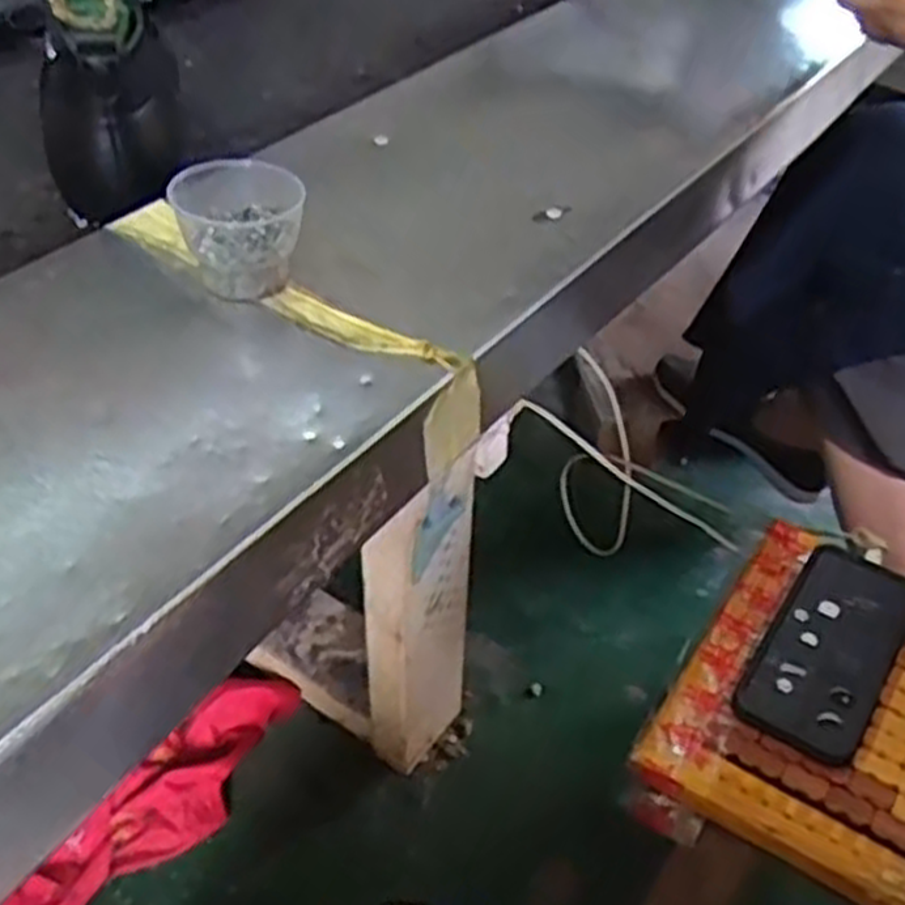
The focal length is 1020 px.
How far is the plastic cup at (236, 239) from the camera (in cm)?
51.9
